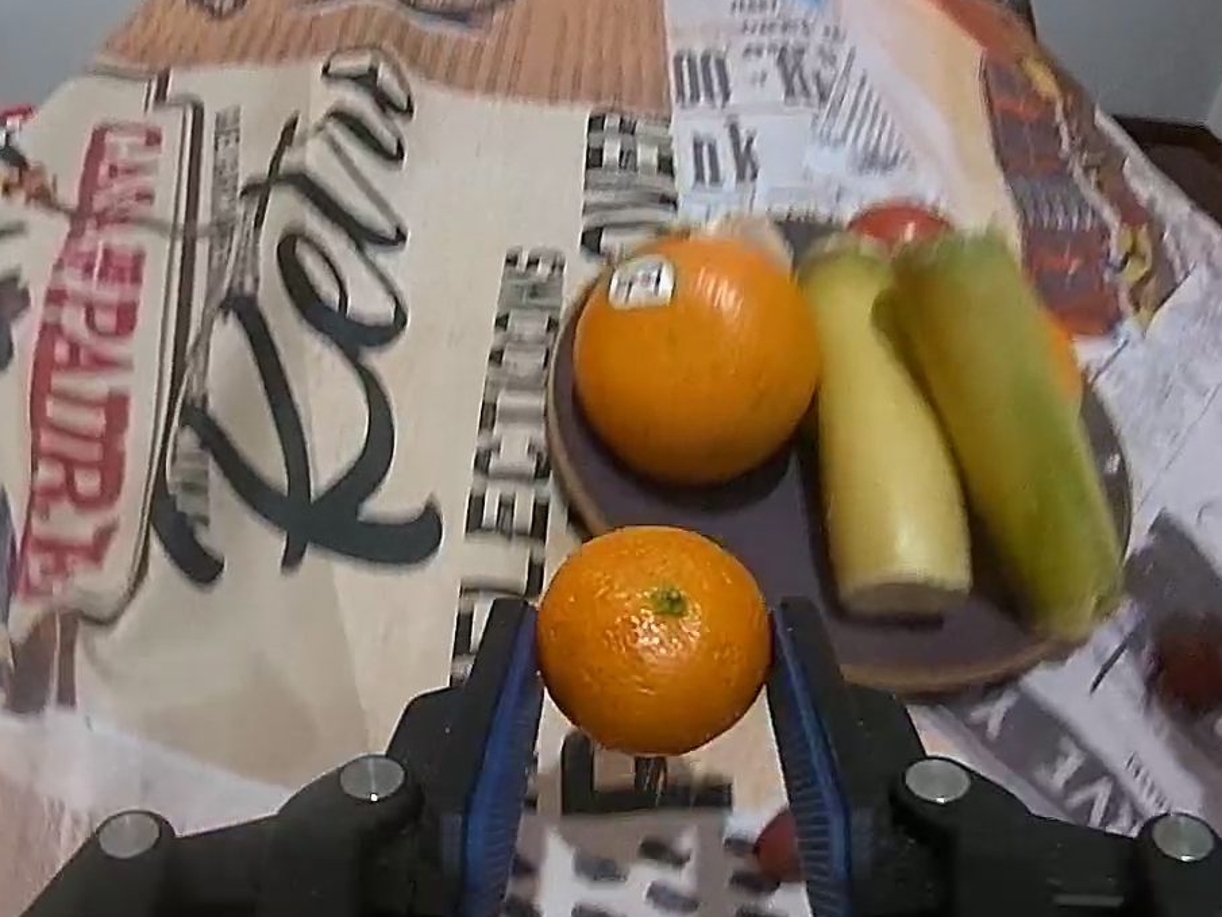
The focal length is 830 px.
object width the large stickered orange @ (698,361) = 0.067 meters
the printed newspaper-style cloth @ (166,463) observed depth = 0.208 meters
